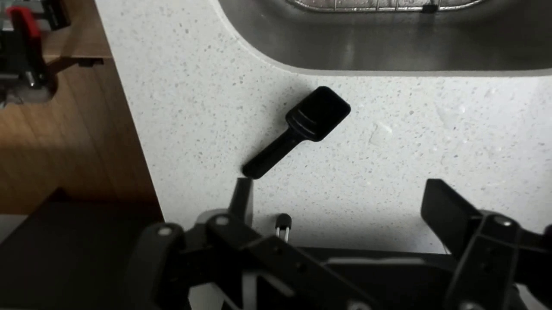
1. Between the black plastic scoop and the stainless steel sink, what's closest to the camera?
black plastic scoop
